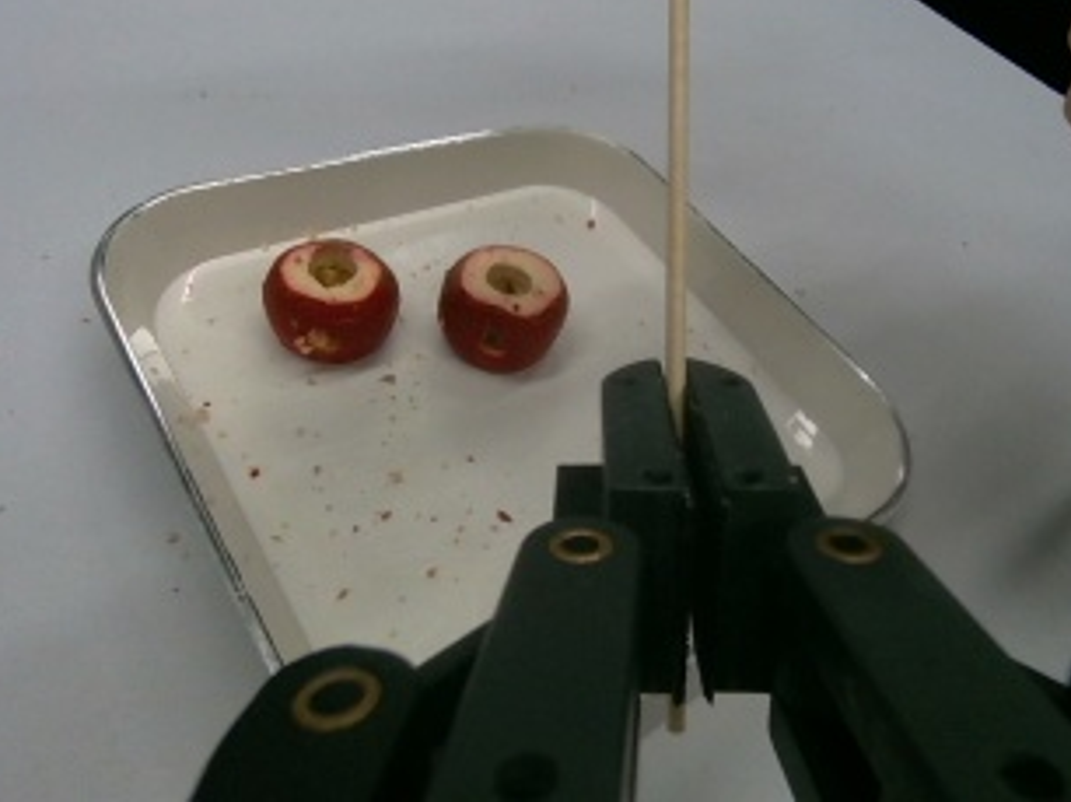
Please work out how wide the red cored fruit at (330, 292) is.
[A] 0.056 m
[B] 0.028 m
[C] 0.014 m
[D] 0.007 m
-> [B] 0.028 m
